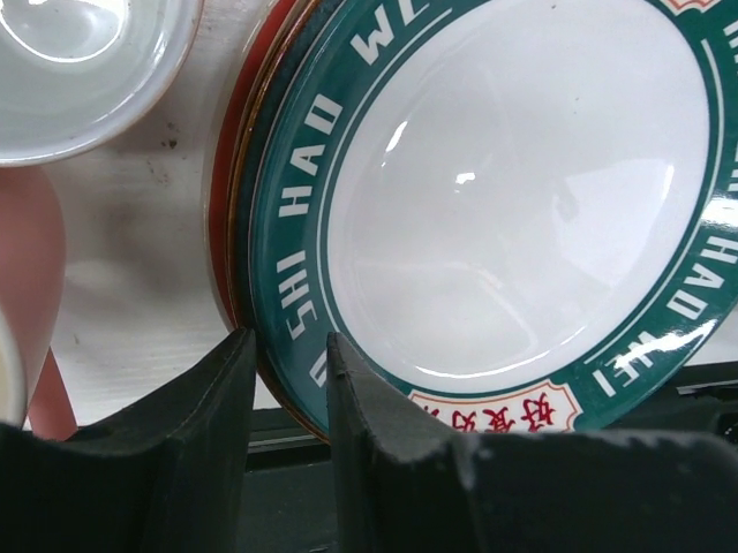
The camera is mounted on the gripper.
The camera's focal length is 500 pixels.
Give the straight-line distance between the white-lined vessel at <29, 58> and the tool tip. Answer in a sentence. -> The white-lined vessel at <29, 58> lies roughly 11.7cm from the fingertips.
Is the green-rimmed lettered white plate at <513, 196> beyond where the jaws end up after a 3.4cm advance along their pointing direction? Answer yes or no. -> Yes
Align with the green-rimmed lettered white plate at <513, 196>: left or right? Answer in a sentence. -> The green-rimmed lettered white plate at <513, 196> lies to the gripper's right.
